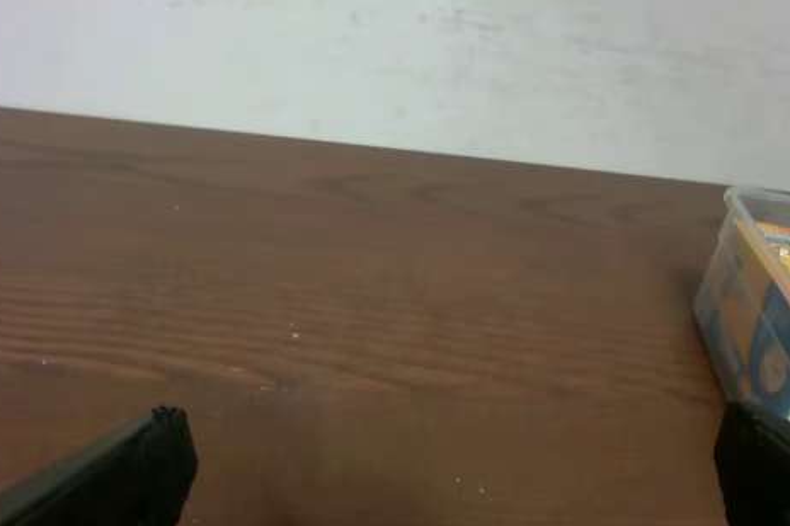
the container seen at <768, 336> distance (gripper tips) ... 29.4 cm
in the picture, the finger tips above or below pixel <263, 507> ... above
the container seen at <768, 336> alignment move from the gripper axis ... right 19.0 cm; down 11.9 cm
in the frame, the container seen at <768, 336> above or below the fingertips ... above
